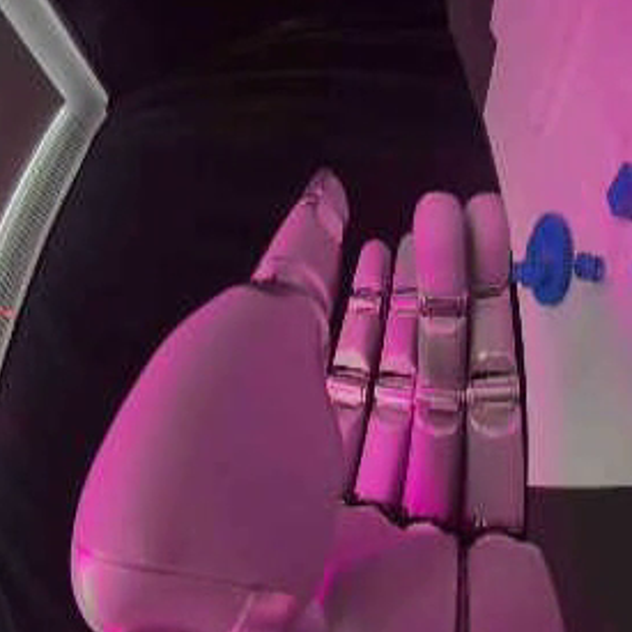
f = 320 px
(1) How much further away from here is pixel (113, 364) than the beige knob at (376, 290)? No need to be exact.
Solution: I can't tell, because I don't see any beige knob.
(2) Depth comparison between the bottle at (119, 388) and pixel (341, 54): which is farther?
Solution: I'd need a view that shows the bottle, and this one doesn't.
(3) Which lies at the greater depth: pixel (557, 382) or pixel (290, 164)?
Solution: Pixel (290, 164)
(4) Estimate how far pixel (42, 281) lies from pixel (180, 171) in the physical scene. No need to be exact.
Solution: 23 inches
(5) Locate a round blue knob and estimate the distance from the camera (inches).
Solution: (545, 256), 8 inches
